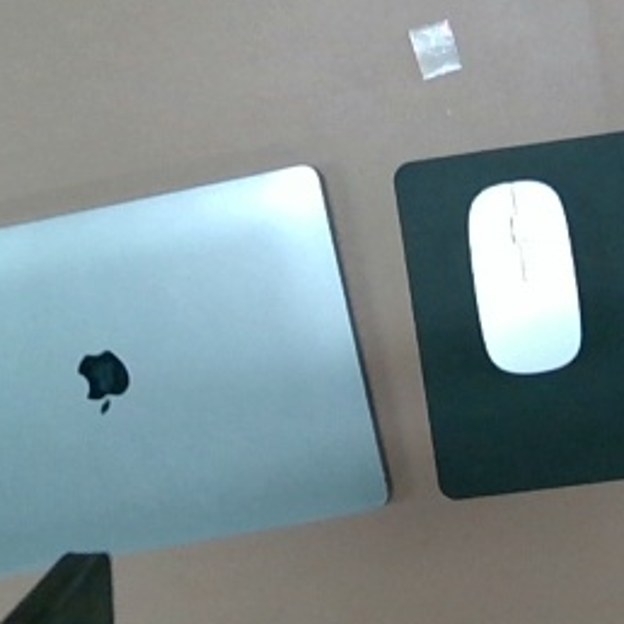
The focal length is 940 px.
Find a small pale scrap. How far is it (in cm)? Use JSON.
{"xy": [434, 44], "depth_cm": 55.0}
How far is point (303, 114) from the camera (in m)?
0.557
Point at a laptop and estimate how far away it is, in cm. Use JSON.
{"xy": [117, 378], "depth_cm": 56.6}
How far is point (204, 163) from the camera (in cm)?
56.3
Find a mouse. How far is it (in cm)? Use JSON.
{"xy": [521, 238], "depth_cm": 54.7}
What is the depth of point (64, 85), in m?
0.563
